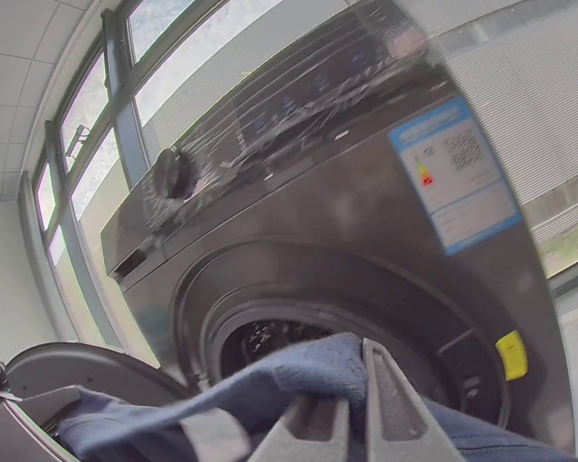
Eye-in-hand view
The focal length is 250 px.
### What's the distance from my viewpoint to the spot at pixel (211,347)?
34.2 cm

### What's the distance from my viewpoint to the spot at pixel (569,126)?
53.1 cm

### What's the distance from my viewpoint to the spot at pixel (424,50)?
14.2 cm

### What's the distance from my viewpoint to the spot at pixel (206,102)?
123.5 cm

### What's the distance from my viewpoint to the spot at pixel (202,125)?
26.5 cm

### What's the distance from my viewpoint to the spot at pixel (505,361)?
16.3 cm

